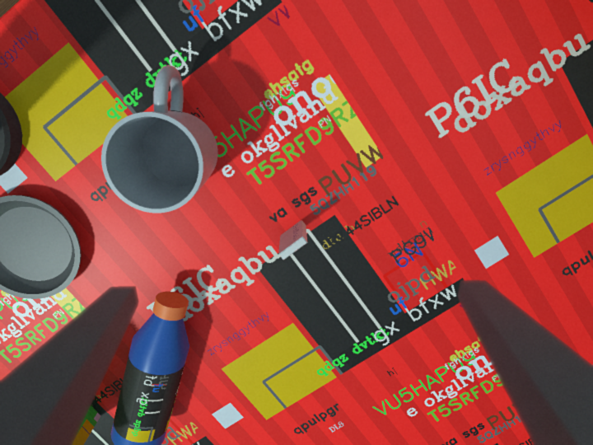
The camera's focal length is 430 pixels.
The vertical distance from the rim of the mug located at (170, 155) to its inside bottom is 7.4 cm.
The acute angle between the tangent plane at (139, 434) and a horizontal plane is 11 deg.
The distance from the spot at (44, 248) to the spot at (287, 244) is 23.5 cm.
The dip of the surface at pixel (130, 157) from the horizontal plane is 88 deg.
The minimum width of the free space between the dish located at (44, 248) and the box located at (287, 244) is 18.5 cm.
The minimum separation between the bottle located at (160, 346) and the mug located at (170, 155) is 9.6 cm.
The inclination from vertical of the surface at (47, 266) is 90 deg.
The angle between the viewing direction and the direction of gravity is 16 deg.
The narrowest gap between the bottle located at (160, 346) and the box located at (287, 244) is 10.4 cm.
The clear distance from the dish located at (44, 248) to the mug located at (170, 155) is 8.4 cm.
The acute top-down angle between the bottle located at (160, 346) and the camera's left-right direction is 73 deg.
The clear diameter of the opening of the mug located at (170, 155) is 6.7 cm.
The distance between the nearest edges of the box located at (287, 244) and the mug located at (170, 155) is 8.4 cm.
